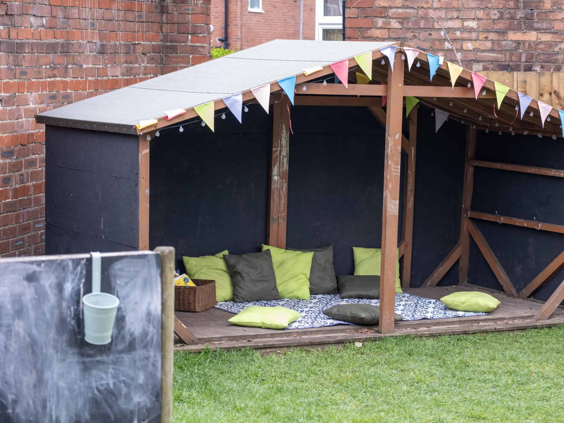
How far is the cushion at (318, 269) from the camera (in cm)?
996.6
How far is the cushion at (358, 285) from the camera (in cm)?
1003.3
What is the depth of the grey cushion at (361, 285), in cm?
1003.3
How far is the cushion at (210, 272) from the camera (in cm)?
953.5
